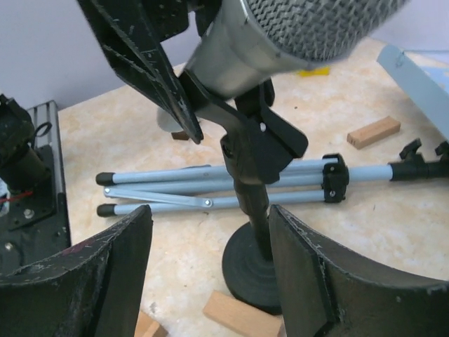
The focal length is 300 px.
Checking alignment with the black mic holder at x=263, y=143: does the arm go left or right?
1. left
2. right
2
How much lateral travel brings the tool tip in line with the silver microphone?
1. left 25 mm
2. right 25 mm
2
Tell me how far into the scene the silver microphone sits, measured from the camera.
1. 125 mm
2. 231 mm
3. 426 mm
1
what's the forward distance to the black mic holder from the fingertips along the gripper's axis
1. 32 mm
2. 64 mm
2
